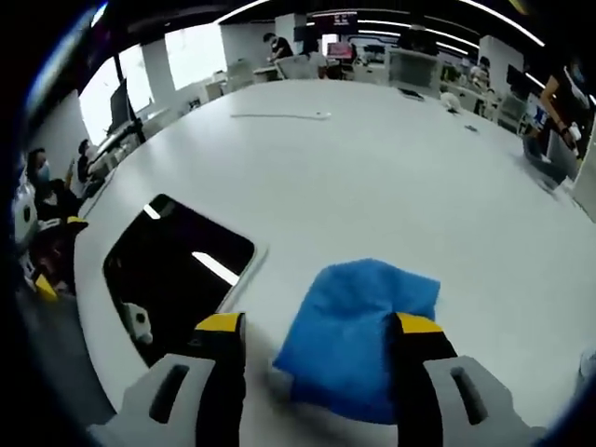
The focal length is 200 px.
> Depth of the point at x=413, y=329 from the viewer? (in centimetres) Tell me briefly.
Estimated at 8.2 centimetres.
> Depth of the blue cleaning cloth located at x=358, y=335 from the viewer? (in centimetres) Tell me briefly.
Estimated at 10.3 centimetres.
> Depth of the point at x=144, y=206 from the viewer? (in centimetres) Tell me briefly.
Estimated at 23.7 centimetres.
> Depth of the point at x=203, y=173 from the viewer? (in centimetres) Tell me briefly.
Estimated at 26.6 centimetres.
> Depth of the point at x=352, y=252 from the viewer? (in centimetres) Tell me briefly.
Estimated at 16.0 centimetres.
